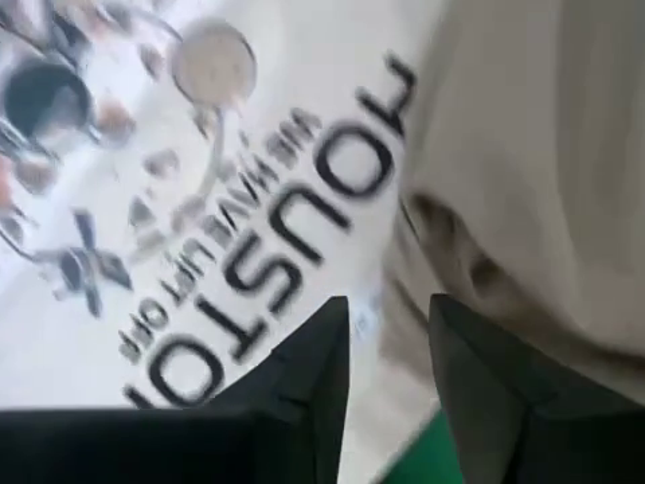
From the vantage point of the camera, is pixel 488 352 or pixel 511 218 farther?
pixel 511 218

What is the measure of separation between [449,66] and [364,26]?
39 millimetres

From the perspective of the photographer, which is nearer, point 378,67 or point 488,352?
point 488,352

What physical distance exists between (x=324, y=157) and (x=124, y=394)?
0.134 m

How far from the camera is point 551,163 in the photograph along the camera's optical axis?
162 millimetres

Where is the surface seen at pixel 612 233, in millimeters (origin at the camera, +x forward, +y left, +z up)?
(163, -116, 4)

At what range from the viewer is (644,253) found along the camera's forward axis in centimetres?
16.1

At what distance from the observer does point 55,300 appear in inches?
7.64

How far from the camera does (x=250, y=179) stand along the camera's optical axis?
18.4 cm

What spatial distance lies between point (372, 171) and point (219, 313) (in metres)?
0.089

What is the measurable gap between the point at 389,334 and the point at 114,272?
11.9 cm

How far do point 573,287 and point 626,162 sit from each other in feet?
0.177

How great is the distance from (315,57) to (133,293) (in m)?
0.125

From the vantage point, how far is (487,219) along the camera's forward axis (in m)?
0.164

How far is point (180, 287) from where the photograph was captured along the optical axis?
190mm

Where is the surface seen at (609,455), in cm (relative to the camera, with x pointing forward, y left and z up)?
(4.4, -3.1, -2.3)

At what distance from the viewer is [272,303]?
0.187m

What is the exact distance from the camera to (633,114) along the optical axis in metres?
0.159

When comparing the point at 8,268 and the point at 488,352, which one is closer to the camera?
the point at 488,352

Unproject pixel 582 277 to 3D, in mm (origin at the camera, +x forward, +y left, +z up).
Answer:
(163, -103, -14)

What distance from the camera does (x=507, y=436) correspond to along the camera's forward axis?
67mm
